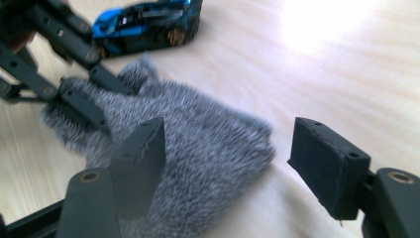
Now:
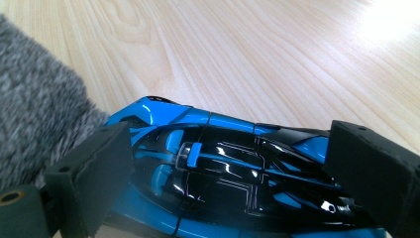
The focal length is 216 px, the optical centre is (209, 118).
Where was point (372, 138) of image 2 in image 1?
on the gripper
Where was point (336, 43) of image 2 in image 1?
out of view
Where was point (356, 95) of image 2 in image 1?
out of view
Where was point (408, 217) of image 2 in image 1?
on the gripper
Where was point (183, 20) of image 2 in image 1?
out of view
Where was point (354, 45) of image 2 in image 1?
out of view
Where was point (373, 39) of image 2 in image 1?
out of view
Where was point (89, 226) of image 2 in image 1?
on the gripper
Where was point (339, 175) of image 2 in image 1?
on the gripper
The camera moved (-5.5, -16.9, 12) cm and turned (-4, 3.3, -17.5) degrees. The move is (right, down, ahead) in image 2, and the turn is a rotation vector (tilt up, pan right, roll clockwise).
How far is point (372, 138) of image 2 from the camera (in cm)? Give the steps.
Match in image 1: it moves with the camera, so can't triangulate
Depth by eye: about 7.1 cm
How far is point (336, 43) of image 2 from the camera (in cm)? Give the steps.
Match in image 1: out of view, so can't triangulate
Depth by eye: about 19.3 cm
